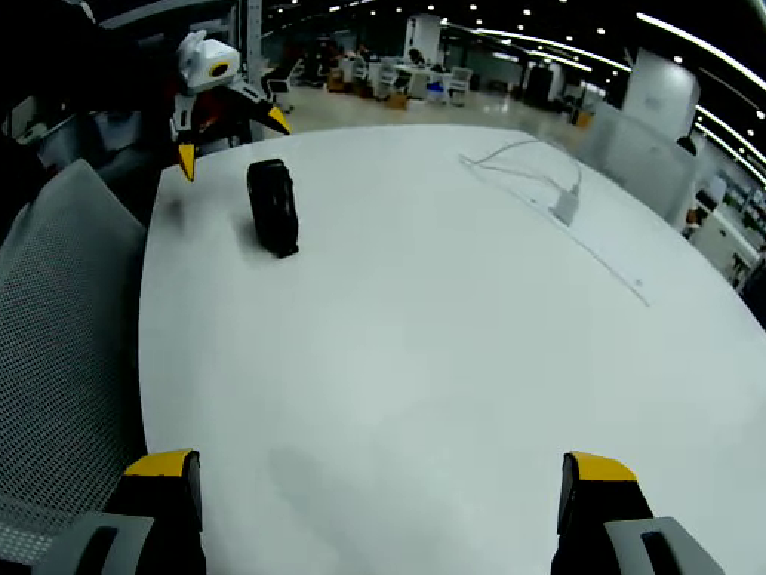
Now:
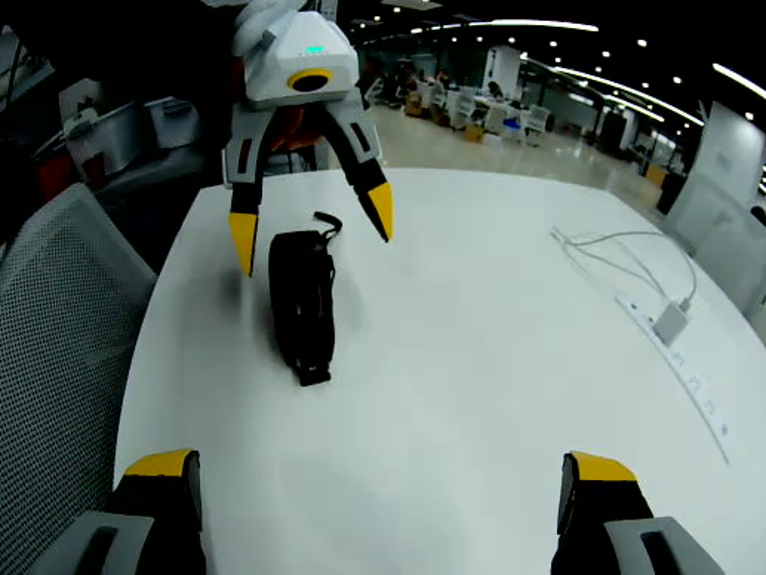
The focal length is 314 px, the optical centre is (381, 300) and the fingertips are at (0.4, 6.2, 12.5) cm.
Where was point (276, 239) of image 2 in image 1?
[250, 169]
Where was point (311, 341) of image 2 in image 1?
[282, 231]
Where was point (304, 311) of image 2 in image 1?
[278, 203]
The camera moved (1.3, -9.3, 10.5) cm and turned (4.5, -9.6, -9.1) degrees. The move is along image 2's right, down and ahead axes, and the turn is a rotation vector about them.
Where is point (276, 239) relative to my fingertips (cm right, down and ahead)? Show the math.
In image 1: (250, 169)
Lens distortion: too large to triangulate
Depth by eye ≈ 24.1 cm
Right of the camera ≈ -8.5 cm
Down from the camera ≈ -5.0 cm
Offset = (right, down, depth) − fingertips = (-8.5, -5.0, 24.1) − (0.4, 6.2, 12.5) = (-8.9, -11.2, 11.6) cm
Between the fingers? no
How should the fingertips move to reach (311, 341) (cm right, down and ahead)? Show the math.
In image 1: (282, 231)
Lens distortion: too large to triangulate
Depth by eye ≈ 22.7 cm
Right of the camera = (x − centre x) × depth ÷ focal length = (311 − 381) × 22.7 ÷ 314 = -5.1 cm
Down from the camera = (y − centre y) × depth ÷ focal length = (341 − 300) × 22.7 ÷ 314 = 3.0 cm
Offset = (right, down, depth) − fingertips = (-5.1, 3.0, 22.7) − (0.4, 6.2, 12.5) = (-5.5, -3.2, 10.2) cm
Between the fingers? no
